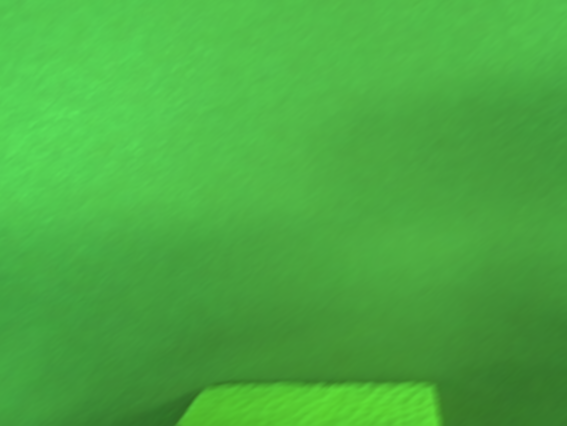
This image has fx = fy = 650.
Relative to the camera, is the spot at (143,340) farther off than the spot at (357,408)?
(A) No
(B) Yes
(B) Yes

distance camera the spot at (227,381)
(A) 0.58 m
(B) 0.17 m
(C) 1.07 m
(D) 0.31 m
(B) 0.17 m

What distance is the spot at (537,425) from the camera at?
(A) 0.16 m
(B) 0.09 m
(A) 0.16 m

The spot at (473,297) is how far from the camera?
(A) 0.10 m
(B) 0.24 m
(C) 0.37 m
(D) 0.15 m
(D) 0.15 m

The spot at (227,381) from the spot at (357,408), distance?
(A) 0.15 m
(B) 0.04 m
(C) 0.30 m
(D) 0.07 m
(B) 0.04 m

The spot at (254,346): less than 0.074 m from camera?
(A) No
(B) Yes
(A) No

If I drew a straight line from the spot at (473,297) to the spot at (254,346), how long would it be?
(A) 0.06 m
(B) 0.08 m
(A) 0.06 m

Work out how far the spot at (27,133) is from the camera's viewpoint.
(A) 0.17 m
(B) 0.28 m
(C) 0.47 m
(A) 0.17 m

